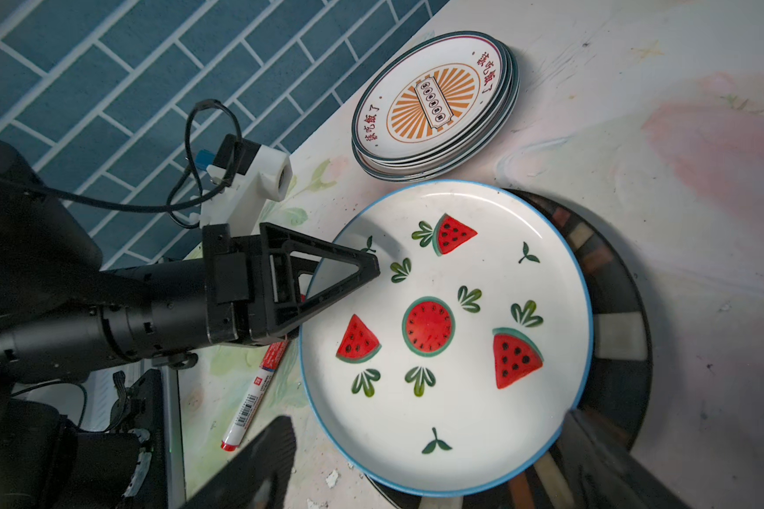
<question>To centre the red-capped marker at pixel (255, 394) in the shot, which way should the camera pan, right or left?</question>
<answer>left</answer>
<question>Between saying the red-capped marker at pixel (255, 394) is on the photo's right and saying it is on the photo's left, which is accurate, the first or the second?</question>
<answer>the second</answer>
